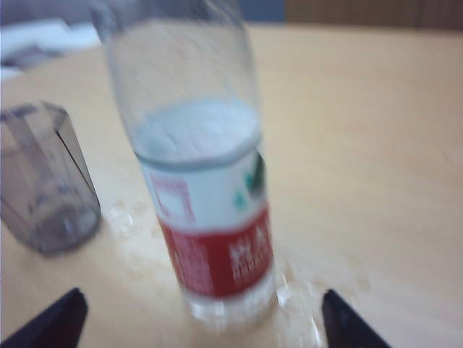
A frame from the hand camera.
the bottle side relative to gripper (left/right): Left
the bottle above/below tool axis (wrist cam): Up 5 centimeters
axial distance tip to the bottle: 6 centimeters
